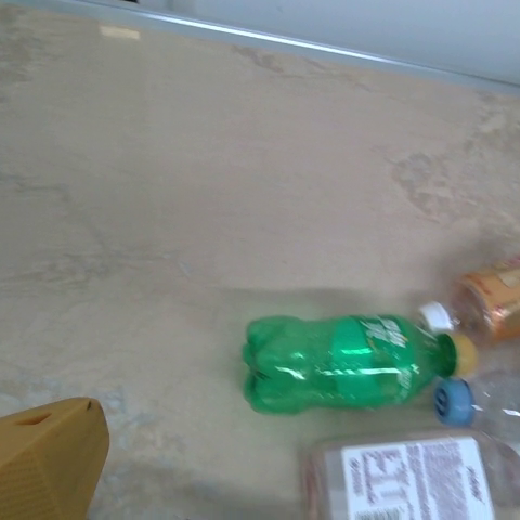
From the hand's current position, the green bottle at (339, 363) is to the right.
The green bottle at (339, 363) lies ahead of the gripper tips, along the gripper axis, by 13 cm.
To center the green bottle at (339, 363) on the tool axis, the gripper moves 2 cm right and 10 cm down.
